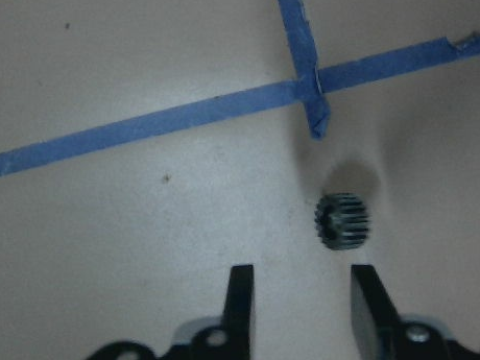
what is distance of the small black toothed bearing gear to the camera The depth is 19.4 cm.
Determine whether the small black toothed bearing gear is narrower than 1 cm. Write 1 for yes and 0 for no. 0
